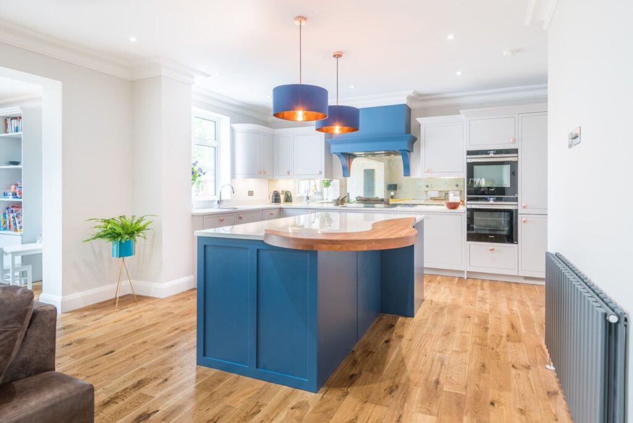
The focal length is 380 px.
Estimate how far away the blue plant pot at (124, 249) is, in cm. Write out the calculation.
Edges: (111, 248), (135, 248)
Real size ≈ 22.8 cm
Size in the image = 135 − 111 = 24 px
Distance = focal length × real size / size in the image = 380 × 22.8 / 24 = 361.0 cm
